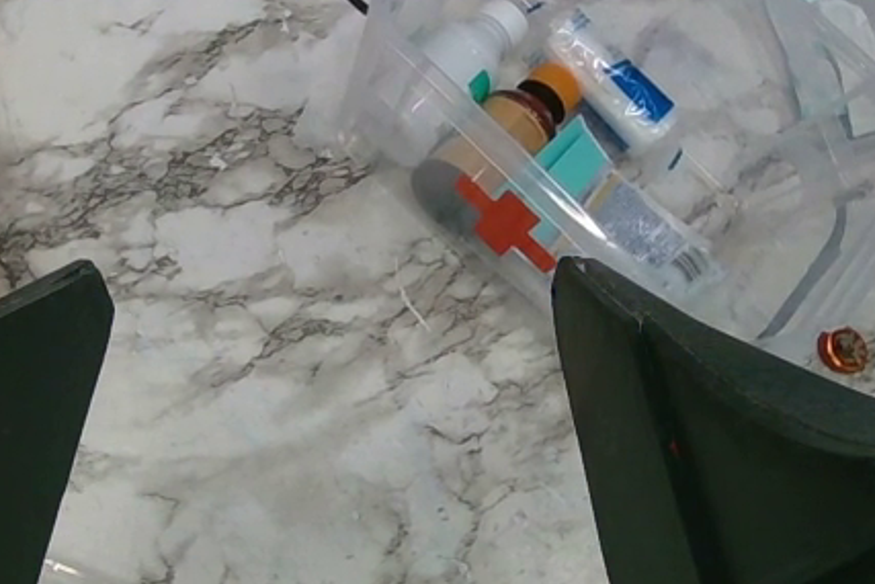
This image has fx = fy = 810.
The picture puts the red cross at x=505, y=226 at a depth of 35.2 centimetres.
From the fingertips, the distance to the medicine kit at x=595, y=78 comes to 31.4 centimetres.
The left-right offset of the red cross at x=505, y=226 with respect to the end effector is 6.8 centimetres right.
